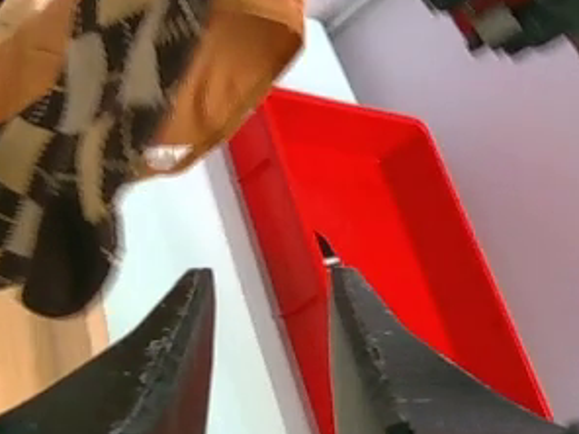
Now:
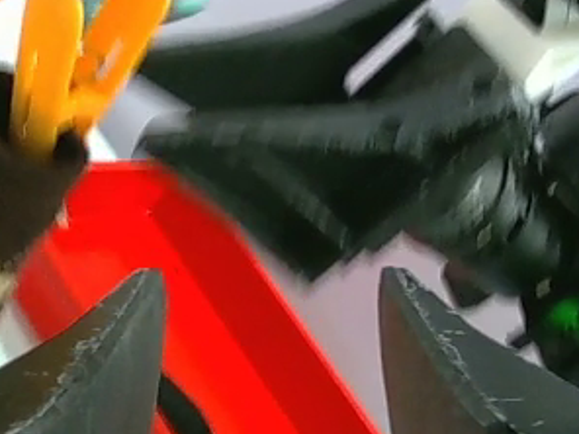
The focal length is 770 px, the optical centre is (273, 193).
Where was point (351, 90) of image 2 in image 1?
out of view
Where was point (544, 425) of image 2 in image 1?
on the gripper
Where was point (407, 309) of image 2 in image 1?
on the gripper
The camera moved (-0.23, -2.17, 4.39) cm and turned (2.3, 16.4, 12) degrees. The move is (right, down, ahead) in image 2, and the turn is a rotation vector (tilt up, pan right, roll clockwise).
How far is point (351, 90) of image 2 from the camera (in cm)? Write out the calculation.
Same point in image 1: out of view, so can't triangulate
Depth ≈ 30.4 cm
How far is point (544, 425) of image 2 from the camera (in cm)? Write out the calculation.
Same point in image 1: it moves with the camera, so can't triangulate
Depth ≈ 7.5 cm
